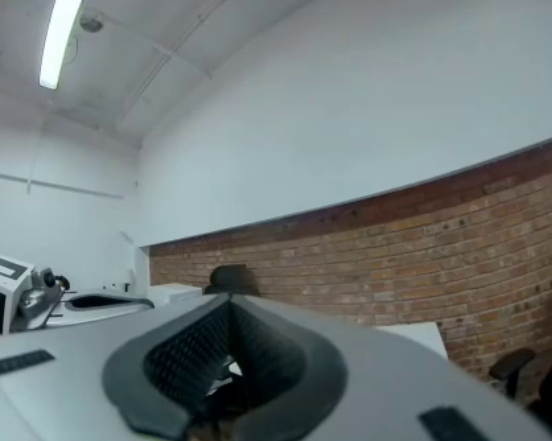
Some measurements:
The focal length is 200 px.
[request] In this picture, how far from the camera is the spot at (345,114)? (in cm)
[reply] around 98.2 centimeters
[request] How far does the spot at (391,240) lie from the point of view of this shot? (in cm)
[reply] around 97.7 centimeters
[request] Distance of the spot at (161,201) from the lens? (in cm)
[reply] around 187.9 centimeters
[request] Give the 3D distance separating the spot at (140,217) and the spot at (427,170). (in cm)
[reply] around 272.7 centimeters
